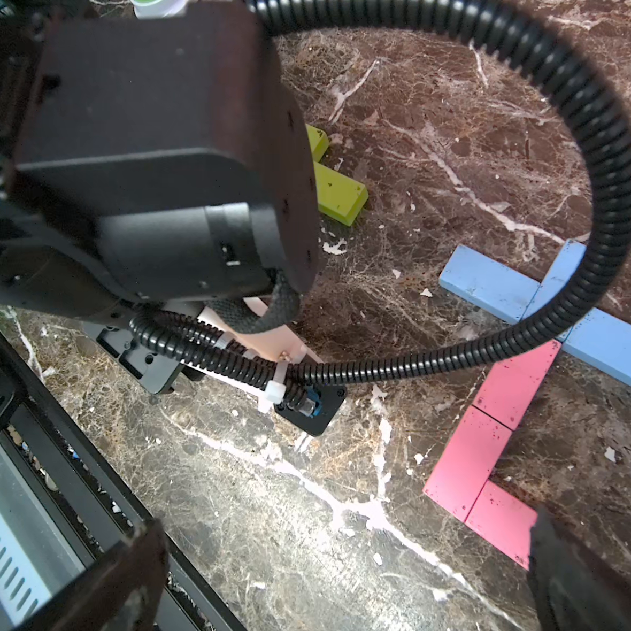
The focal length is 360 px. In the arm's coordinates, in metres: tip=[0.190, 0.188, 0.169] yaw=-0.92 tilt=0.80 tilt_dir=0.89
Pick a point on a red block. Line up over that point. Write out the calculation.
Red block: at (479, 437)
Spot straight below the gripper: (403, 486)
Gap right in the image ≈ 0.050 m
Gap up in the image ≈ 0.029 m
Image right, in the arm's axes = (cos(yaw), sin(yaw)) = (cos(-0.92), sin(-0.92)) = (0.606, -0.796)
Image up, in the arm's axes = (-sin(yaw), cos(yaw)) = (0.796, 0.606)
Move = gap right · image right + gap up · image up = 0.050 · (0.606, -0.796) + 0.029 · (0.796, 0.606) = (0.053, -0.022) m
Goal = tip + move = (0.190, 0.188) + (0.053, -0.022) = (0.243, 0.166) m
Length of the move = √(0.053² + (-0.022)²) = 0.057 m
Lined up already (within 0.02 m)? 0.057 ≥ 0.02, so no
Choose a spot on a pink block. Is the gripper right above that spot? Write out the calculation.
Pink block: at (501, 517)
Spot straight below the gripper: (403, 486)
Gap right in the image ≈ 0.058 m
Gap up in the image ≈ -0.014 m
Image right, in the arm's axes = (cos(yaw), sin(yaw)) = (cos(-0.92), sin(-0.92)) = (0.606, -0.796)
Image up, in the arm's axes = (-sin(yaw), cos(yaw)) = (0.796, 0.606)
Move = gap right · image right + gap up · image up = 0.058 · (0.606, -0.796) + (-0.014) · (0.796, 0.606) = (0.024, -0.055) m
Goal = tip + move = (0.190, 0.188) + (0.024, -0.055) = (0.214, 0.133) m
Length of the move = √(0.024² + (-0.055)²) = 0.060 m
Lined up (within 0.02 m)? 0.060 ≥ 0.02, so no
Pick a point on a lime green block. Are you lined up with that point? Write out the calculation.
Lime green block: at (340, 192)
Spot straight below the gripper: (403, 486)
Gap right in the image ≈ -0.040 m
Gap up in the image ≈ 0.209 m
Image right, in the arm's axes = (cos(yaw), sin(yaw)) = (cos(-0.92), sin(-0.92)) = (0.606, -0.796)
Image up, in the arm's axes = (-sin(yaw), cos(yaw)) = (0.796, 0.606)
Move = gap right · image right + gap up · image up = -0.040 · (0.606, -0.796) + 0.209 · (0.796, 0.606) = (0.142, 0.158) m
Goal = tip + move = (0.190, 0.188) + (0.142, 0.158) = (0.332, 0.346) m
Length of the move = √(0.142² + 0.158²) = 0.212 m
Lined up (within 0.02 m)? 0.212 ≥ 0.02, so no
